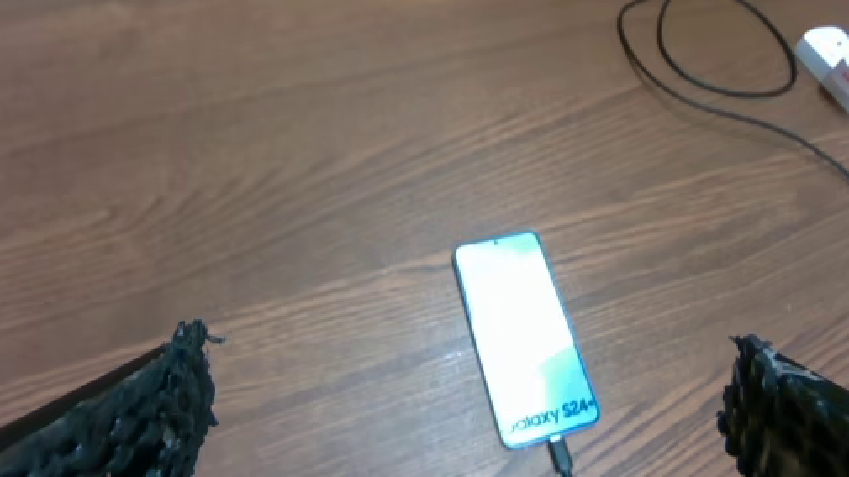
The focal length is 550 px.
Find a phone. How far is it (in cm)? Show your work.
Pixel: (538, 387)
Opposite edges: (496, 237), (553, 435)
Span in pixels = √((553 − 496)² + (435 − 237)²) = 206 px
Actual span ≈ 15.7 cm
Distance from the camera = focal length × actual span / span in pixels = 550 × 15.7 / 206 = 41.9 cm
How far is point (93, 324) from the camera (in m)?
0.398
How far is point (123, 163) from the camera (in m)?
0.470
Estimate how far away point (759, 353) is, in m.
0.088
